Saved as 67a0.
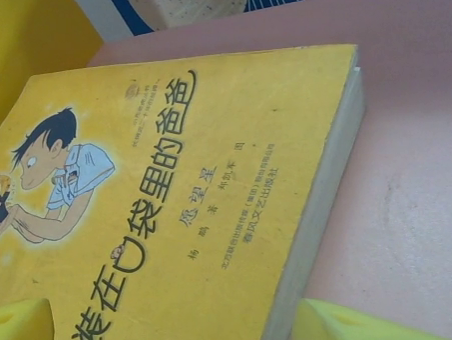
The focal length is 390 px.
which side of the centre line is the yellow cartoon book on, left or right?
Left.
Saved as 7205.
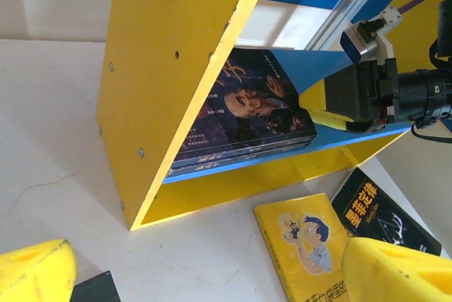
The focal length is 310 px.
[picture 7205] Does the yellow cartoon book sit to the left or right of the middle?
Right.
